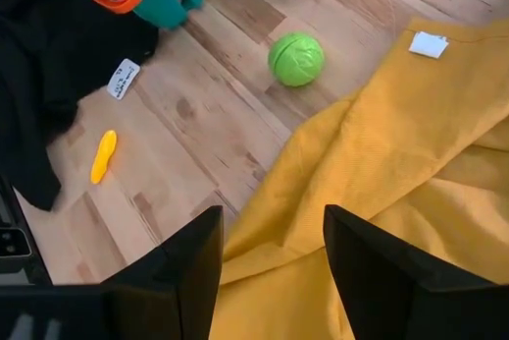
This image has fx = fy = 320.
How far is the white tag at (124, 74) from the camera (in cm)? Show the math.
Real span ≈ 4.9 cm
Opposite edges: (112, 94), (132, 62)
Span in pixels = √((132 − 112)² + (94 − 62)²) = 38 px
Distance from the camera = focal length × real span / span in pixels = 320 × 4.9 / 38 = 41.3 cm
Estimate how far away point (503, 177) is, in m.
0.239
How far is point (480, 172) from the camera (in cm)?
24.6
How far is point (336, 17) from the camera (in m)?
0.330
